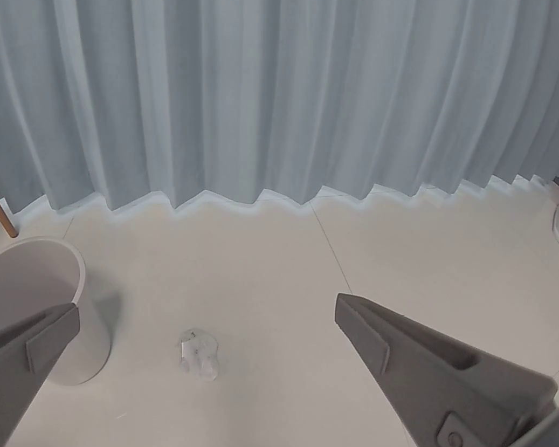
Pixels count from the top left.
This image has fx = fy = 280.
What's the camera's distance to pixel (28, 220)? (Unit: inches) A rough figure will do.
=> 27 in
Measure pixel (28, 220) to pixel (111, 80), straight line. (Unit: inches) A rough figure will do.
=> 22 in
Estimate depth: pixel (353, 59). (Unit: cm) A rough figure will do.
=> 64 cm
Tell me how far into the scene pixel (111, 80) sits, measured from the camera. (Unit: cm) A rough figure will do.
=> 54 cm
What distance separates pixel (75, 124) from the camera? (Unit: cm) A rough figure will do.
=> 62 cm
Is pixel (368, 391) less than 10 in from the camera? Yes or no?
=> No
